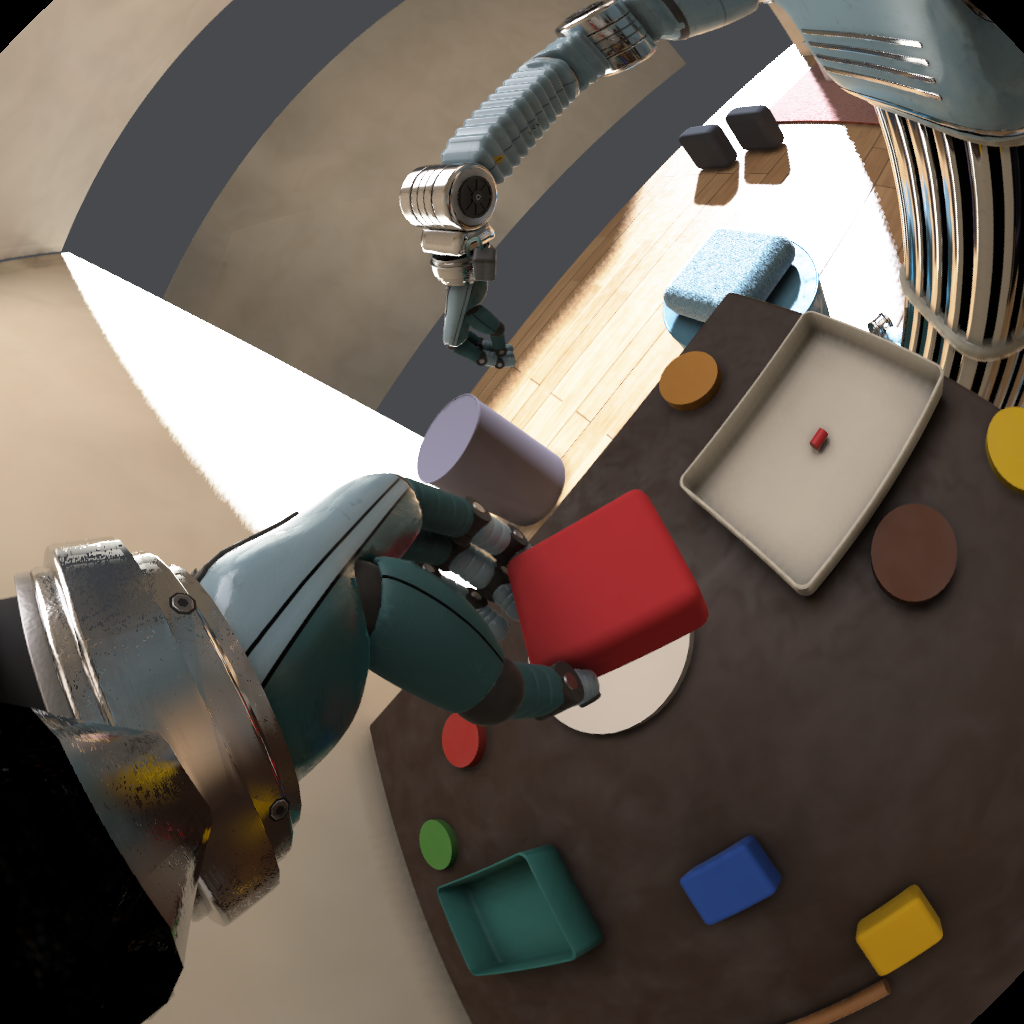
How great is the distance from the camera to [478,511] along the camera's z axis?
5.92 inches

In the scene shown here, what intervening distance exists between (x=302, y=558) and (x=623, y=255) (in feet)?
8.426

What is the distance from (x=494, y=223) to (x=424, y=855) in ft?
15.271

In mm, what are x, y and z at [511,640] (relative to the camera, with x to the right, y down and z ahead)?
(-1, 146, 457)

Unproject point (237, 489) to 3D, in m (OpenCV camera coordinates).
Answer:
(-0.694, -0.057, 0.888)

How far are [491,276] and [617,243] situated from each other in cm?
244.0

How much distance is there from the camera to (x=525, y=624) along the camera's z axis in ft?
0.450

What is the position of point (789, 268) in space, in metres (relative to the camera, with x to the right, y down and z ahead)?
(0.752, -0.660, 0.809)

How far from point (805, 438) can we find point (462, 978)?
2.340 ft

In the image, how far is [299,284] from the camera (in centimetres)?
320.8

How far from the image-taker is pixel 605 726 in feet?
1.057

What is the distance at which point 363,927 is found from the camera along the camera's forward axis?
0.316 meters

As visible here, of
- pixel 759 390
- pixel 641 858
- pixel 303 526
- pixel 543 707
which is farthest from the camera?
pixel 759 390

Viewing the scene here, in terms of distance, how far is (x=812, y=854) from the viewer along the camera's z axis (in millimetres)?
162

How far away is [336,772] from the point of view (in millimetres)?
516

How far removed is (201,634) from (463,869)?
0.519m

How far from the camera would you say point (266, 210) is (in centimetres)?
264.5

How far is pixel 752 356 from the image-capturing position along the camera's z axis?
353mm

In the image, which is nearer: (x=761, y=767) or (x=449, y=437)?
(x=761, y=767)

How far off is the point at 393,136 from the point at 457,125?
64.4 cm

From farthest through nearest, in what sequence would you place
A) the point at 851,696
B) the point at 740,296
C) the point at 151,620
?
the point at 740,296 → the point at 851,696 → the point at 151,620

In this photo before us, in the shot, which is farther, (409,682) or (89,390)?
(89,390)

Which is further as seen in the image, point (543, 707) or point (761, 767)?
point (761, 767)
